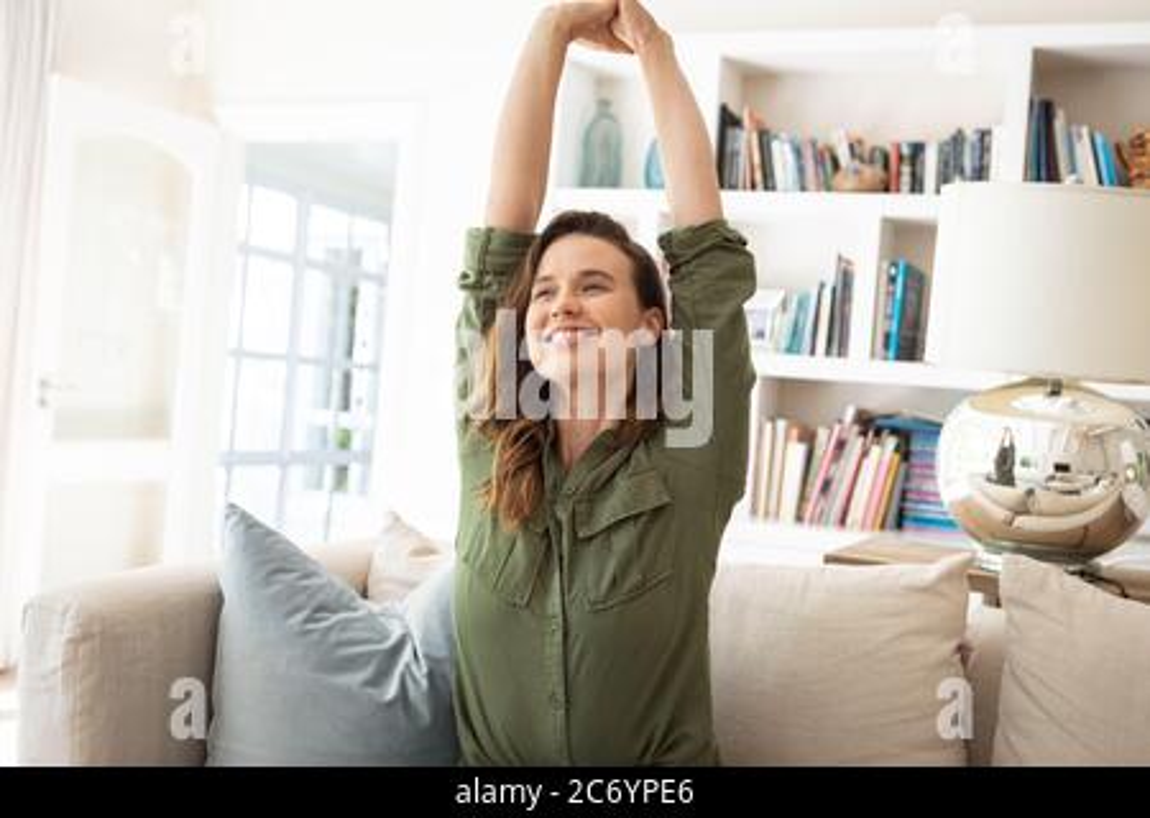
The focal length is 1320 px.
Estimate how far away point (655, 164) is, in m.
3.883
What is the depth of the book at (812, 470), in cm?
366.0
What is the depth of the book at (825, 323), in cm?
364.8
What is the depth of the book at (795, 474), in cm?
365.4
